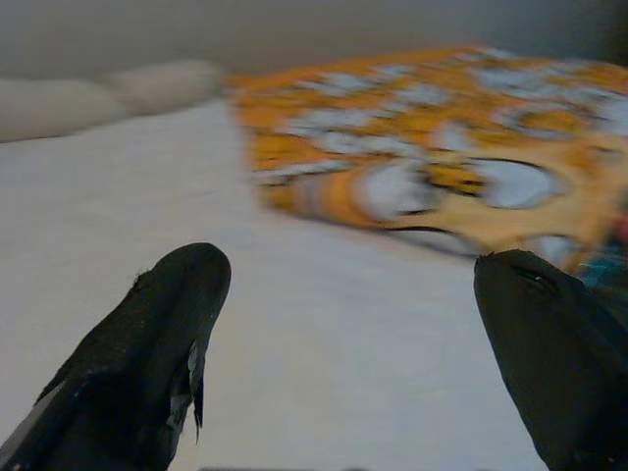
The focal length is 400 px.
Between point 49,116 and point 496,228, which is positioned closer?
point 496,228

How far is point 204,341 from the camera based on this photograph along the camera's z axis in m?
0.089

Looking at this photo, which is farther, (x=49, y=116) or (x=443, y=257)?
(x=49, y=116)

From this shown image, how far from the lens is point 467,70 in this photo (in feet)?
3.356

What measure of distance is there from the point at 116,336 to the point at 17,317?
1.657 feet

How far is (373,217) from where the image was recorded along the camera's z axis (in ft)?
1.610

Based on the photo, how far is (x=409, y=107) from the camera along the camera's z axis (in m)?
0.852

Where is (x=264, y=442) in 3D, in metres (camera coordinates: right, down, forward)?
(-0.040, 0.154, 0.303)

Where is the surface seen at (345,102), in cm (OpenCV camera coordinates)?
(6.5, -30.5, 91.1)

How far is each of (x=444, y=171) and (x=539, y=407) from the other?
0.438m

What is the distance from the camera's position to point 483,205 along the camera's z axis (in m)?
0.440

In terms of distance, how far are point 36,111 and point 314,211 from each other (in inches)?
32.31

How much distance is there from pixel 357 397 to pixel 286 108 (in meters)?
0.740

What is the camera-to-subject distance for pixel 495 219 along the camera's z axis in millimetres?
428

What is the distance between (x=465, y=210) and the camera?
0.440m

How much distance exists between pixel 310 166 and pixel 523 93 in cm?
52.4

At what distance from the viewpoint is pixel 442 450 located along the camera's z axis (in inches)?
11.22

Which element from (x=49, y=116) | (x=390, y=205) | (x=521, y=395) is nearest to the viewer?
(x=521, y=395)

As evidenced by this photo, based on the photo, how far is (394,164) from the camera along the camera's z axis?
524 millimetres

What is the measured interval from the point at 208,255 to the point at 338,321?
31.3 centimetres

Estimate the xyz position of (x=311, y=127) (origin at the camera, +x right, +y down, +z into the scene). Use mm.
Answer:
(-11, -223, 816)

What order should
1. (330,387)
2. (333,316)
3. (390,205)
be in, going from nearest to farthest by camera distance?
(330,387), (333,316), (390,205)

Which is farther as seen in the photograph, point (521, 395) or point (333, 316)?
point (333, 316)
